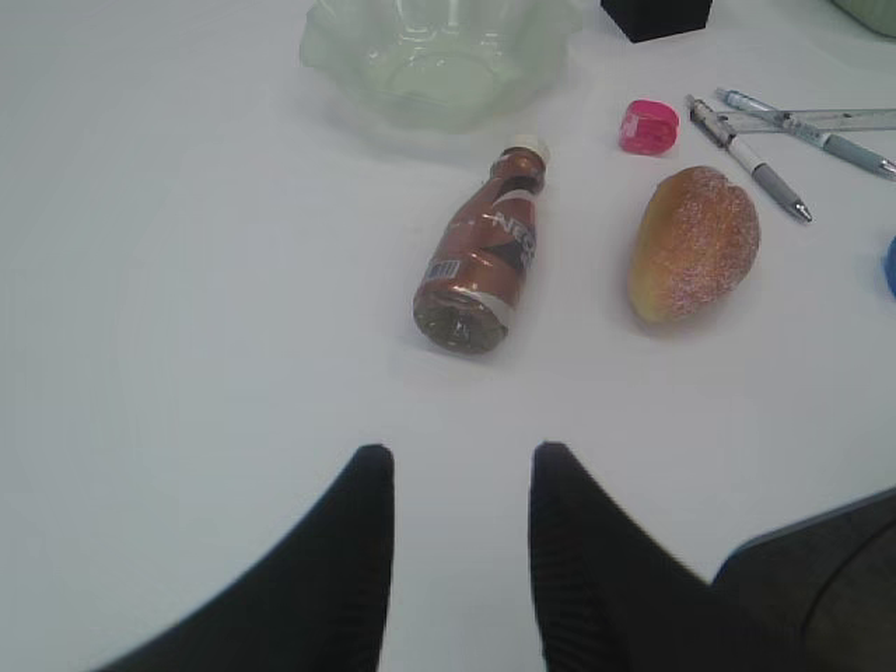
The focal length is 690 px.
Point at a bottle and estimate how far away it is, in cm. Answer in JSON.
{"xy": [483, 261], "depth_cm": 39.0}
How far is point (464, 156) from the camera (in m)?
0.534
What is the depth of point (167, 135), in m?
0.566
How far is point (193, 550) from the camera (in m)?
0.356
